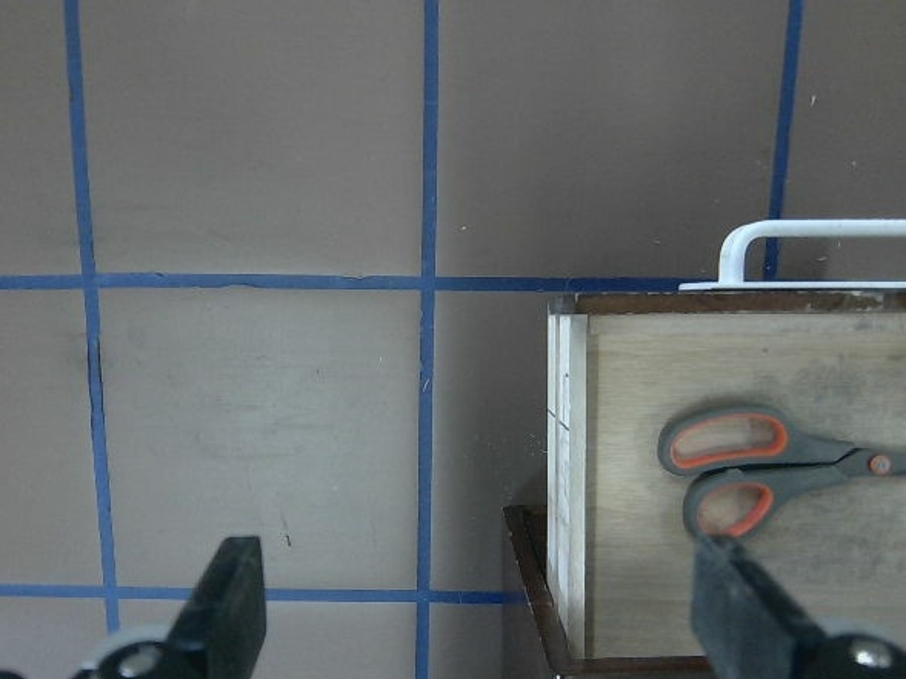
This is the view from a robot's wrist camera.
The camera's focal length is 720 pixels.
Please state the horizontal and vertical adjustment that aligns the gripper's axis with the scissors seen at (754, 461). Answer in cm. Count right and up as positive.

[16.1, -5.8]

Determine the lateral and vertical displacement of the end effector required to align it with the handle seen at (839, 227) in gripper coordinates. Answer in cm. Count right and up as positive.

[18.5, 6.6]

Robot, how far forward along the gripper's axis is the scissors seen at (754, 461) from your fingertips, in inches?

8.9

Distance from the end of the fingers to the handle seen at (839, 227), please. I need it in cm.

28.8

